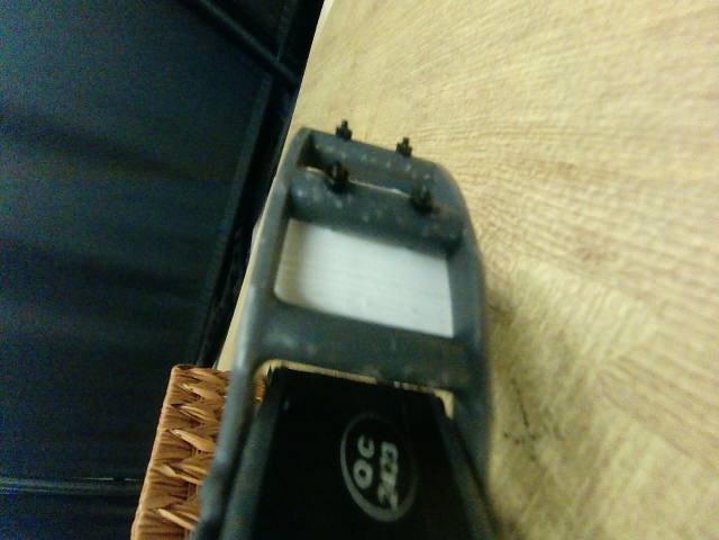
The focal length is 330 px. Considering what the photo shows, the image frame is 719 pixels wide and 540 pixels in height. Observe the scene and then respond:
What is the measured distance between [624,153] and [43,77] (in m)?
0.64

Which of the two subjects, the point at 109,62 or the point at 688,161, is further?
the point at 109,62

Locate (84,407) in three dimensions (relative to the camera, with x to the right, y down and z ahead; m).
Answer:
(-0.431, 0.271, 0.522)

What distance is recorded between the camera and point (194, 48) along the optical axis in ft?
1.64

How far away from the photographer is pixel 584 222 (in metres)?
0.08

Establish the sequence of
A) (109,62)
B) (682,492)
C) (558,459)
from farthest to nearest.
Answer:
(109,62), (558,459), (682,492)

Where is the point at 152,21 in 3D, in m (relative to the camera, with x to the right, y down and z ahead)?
(-0.288, -0.324, 0.472)

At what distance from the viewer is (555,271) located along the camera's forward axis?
0.285ft

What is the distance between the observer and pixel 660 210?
69 mm

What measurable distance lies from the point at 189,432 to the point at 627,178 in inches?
10.18

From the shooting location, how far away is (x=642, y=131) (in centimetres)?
7.6

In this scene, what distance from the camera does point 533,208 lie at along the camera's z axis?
0.319 feet

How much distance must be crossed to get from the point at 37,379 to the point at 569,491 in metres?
0.69

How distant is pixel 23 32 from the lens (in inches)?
16.30

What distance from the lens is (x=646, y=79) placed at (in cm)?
7.7

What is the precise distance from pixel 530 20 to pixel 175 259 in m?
0.56

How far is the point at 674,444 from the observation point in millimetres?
58

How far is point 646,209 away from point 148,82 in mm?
595

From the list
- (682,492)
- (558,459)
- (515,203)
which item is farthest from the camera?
(515,203)

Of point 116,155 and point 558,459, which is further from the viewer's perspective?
point 116,155

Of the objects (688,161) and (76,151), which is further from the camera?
(76,151)

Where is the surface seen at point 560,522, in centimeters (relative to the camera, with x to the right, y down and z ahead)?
(4.7, 6.2, 7.1)
